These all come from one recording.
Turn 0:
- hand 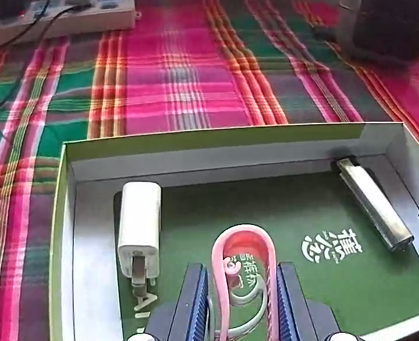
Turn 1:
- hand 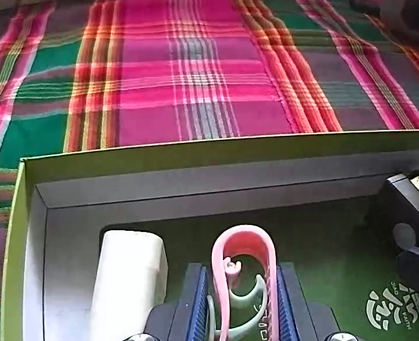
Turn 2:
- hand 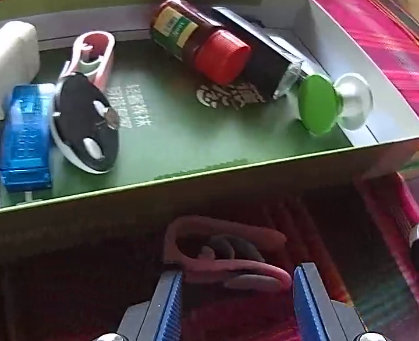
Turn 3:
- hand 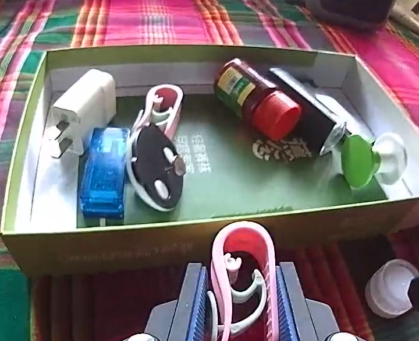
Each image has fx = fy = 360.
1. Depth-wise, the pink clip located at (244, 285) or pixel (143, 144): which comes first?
the pink clip located at (244, 285)
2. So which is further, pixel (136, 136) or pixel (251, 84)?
pixel (251, 84)
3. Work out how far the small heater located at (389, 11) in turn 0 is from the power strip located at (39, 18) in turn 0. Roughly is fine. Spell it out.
thirty-nine centimetres
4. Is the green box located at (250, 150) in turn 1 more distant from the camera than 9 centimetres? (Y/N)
Y
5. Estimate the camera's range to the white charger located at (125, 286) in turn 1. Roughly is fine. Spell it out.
ten centimetres
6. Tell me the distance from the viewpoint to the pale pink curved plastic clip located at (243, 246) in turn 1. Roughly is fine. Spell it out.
twelve centimetres
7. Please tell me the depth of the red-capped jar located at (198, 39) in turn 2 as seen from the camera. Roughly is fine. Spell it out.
nineteen centimetres
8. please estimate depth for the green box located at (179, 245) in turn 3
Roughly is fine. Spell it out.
fifteen centimetres
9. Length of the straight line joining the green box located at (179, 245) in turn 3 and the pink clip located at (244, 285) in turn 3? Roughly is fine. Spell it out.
four centimetres
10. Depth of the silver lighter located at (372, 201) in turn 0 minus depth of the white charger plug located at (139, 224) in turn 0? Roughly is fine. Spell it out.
five centimetres
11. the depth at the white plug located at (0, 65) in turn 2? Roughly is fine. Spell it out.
fourteen centimetres
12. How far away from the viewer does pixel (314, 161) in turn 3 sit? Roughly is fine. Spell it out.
twenty-three centimetres
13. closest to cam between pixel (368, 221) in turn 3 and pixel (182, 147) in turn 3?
pixel (368, 221) in turn 3
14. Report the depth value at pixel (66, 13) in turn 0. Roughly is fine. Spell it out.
thirty-six centimetres
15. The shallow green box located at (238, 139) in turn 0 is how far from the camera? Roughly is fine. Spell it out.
twenty-three centimetres
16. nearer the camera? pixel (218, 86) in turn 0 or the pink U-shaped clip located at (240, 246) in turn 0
the pink U-shaped clip located at (240, 246) in turn 0
